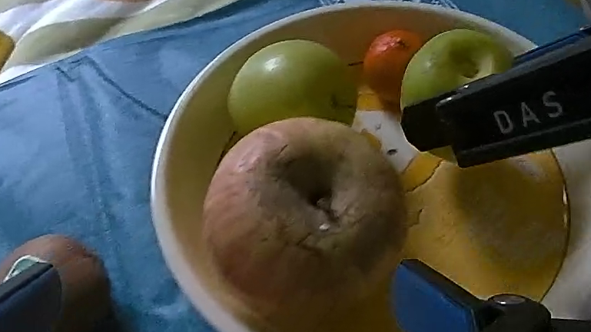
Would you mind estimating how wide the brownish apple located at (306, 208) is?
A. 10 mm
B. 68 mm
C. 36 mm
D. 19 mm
B
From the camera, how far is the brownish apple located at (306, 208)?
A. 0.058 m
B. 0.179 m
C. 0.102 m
B
